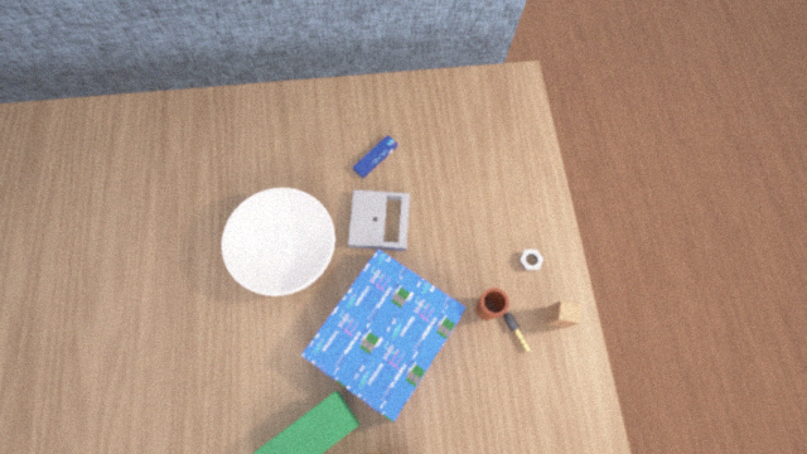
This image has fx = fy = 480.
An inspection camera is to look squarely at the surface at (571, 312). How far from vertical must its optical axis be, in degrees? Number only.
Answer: 0
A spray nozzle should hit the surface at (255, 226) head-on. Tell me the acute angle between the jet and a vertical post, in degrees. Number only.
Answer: 31
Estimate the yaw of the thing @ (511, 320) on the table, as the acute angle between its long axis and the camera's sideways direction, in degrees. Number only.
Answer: 62
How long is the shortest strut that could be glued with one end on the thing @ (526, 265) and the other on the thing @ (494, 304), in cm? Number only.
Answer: 5.6
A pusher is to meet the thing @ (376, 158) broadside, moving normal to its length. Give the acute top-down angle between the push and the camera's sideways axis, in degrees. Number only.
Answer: 40
